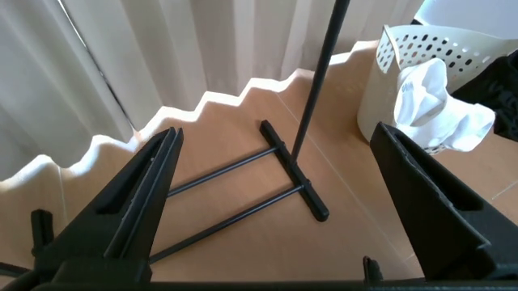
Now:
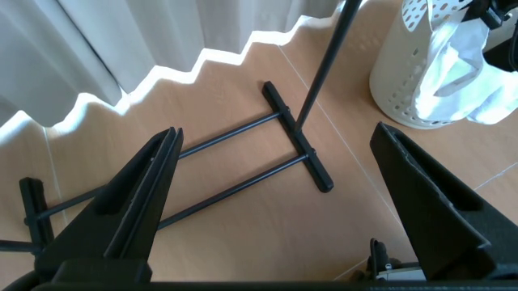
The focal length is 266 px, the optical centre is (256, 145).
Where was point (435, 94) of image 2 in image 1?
[411, 125]
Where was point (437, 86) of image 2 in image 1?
[412, 118]
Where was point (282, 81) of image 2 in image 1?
[278, 120]
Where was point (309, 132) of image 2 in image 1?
[304, 164]
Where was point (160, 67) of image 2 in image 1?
[167, 107]
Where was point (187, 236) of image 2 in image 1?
[187, 265]
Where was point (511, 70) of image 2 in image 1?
[473, 102]
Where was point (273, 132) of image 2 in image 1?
[271, 165]
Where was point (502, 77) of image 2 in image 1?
[465, 107]
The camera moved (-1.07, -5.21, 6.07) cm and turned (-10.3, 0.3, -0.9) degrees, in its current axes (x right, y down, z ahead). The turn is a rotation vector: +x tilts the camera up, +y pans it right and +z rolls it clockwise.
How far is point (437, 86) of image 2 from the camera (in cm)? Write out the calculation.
Same point in image 1: (412, 118)
Lens distortion: small
Corrected for the turn = (412, 118) rotated by (10.3, -0.3, 0.9) degrees = (416, 71)
Disparity in x = 416 - 437 = -21 px
Pixels from centre = 416 - 256 = 160 px
Depth = (focal length * move right - pixels from centre * move ahead) / disparity = (266 * (-1.07) - 160 * 6.07) / (-21) = (-284.62 - 971.2) / (-21) = -1255.82 / (-21) = 59.8 cm
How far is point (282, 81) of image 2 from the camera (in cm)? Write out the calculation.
Same point in image 1: (278, 120)
Lens distortion: small
Corrected for the turn = (278, 120) rotated by (10.3, -0.3, 0.9) degrees = (278, 71)
Disparity in y = 71 - 81 = -10 px
Pixels from centre = 71 - 145 = -74 px
Depth = (focal length * move down - pixels from centre * move ahead) / disparity = (266 * (-5.21) - (-74) * 6.07) / (-10) = (-1385.86 - (-449.18)) / (-10) = -936.68 / (-10) = 93.7 cm
